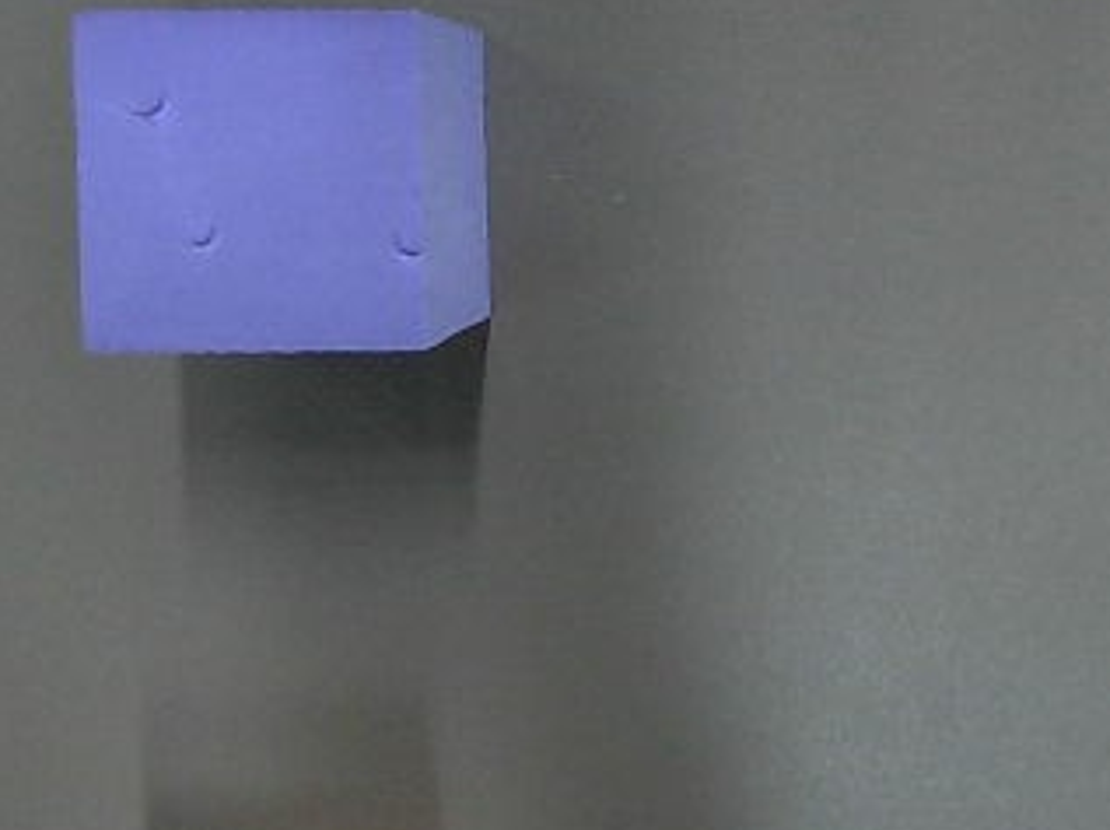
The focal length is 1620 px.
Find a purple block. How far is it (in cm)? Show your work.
Position in the image: (274, 159)
Opposite edges: (281, 12), (281, 351)
Span in pixels = 351 - 12 = 339 px
Physical span ~ 6.0 cm
Distance = focal length * physical span / span in pixels = 1620 * 6.0 / 339 = 28.7 cm
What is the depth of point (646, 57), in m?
0.341
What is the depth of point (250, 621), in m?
0.352
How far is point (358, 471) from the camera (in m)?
0.349
